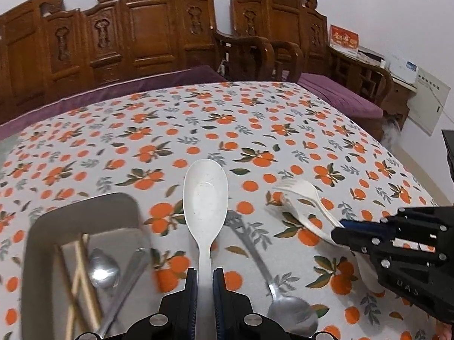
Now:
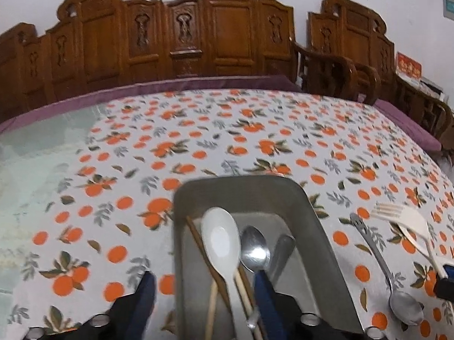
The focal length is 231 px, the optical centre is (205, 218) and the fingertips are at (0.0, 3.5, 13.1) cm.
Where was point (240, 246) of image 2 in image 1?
[85, 271]
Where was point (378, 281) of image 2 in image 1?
[255, 287]
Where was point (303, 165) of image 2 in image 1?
[181, 166]
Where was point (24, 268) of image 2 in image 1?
out of view
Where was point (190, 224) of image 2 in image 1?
[57, 251]
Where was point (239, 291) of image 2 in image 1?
[88, 312]
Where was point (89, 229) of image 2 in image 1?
out of view
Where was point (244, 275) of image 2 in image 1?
[95, 296]
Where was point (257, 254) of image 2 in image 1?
[98, 275]
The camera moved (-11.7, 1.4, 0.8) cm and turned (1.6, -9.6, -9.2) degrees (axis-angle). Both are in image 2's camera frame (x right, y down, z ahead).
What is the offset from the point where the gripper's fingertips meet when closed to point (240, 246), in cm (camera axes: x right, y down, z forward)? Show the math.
Match in image 1: (85, 271)
Lens distortion: too large to triangulate
Estimated depth ≈ 20.8 cm
Right of the camera = (x − centre x) × depth ÷ focal length = (240 − 205) × 20.8 ÷ 231 = 3.2 cm
Down from the camera = (y − centre y) × depth ÷ focal length = (246 − 218) × 20.8 ÷ 231 = 2.5 cm
From the fingertips = (right, down, depth) − fingertips = (3.2, 2.5, 20.8) − (0.0, 3.5, 13.1) = (3.2, -1.0, 7.7) cm
Between the fingers? no
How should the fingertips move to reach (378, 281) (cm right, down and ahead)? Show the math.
Match in image 1: (255, 287)
Lens distortion: too large to triangulate
Estimated depth ≈ 19.0 cm
Right of the camera ≈ 18.6 cm
Down from the camera ≈ 6.8 cm
From the fingertips = (right, down, depth) − fingertips = (18.6, 6.8, 19.0) − (0.0, 3.5, 13.1) = (18.6, 3.3, 5.9) cm
Between the fingers? no
